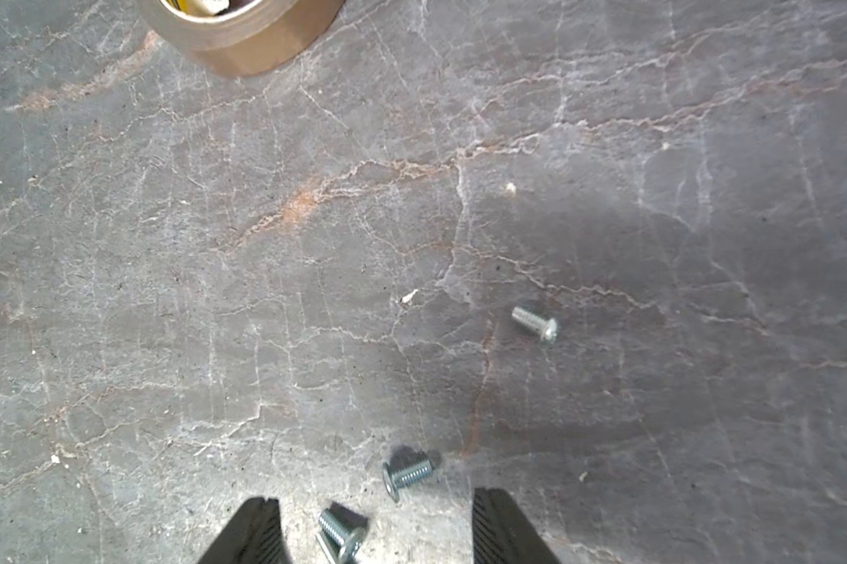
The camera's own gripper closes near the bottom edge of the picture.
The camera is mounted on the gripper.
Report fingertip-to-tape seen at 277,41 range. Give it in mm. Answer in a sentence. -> I'd put it at 159 mm.
